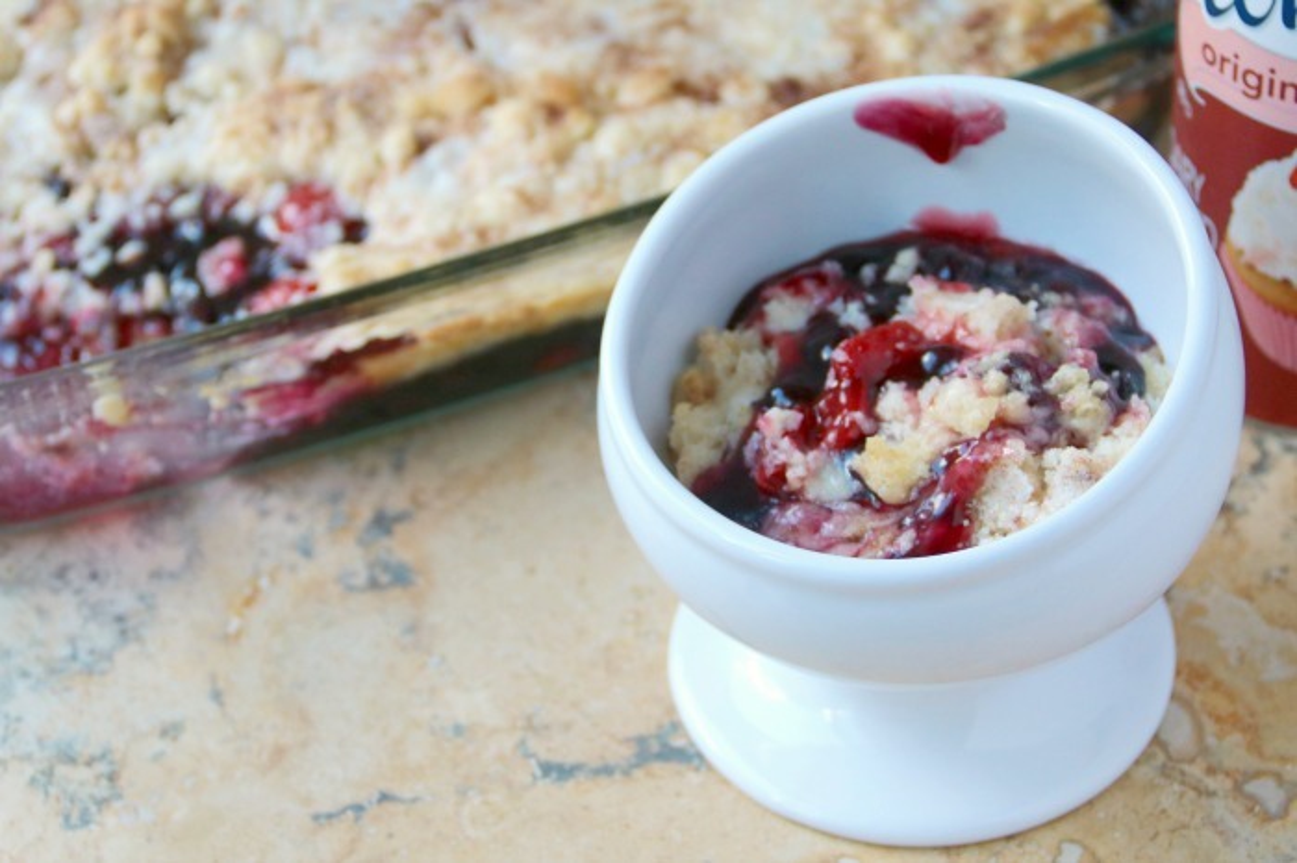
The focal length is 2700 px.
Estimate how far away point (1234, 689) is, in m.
0.451
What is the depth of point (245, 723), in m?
0.475
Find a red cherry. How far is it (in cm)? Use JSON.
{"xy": [864, 380], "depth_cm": 42.4}
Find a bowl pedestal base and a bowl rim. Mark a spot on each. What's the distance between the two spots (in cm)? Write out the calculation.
Bowl pedestal base: at (923, 734), depth ~ 43.8 cm
Bowl rim: at (966, 558), depth ~ 38.3 cm
Offset in the image plane ~ 3.1 cm
Depth offset = 43.8 - 38.3 = 5.5 cm
Straight-line distance = sqrt(offset in the image plane**2 + depth offset**2) = sqrt(3.1**2 + 5.5**2) = 6.3 cm
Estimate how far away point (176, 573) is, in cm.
50.5
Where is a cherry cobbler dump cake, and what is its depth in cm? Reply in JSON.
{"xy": [916, 395], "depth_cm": 42.2}
